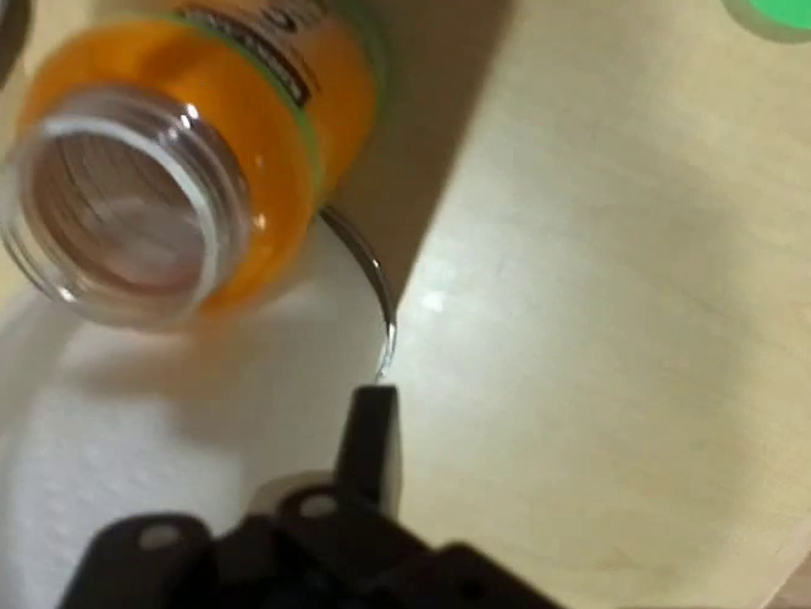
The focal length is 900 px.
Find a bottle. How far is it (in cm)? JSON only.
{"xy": [199, 109], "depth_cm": 23.5}
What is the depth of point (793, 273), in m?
0.42
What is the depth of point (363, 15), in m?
0.36
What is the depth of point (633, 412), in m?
0.46
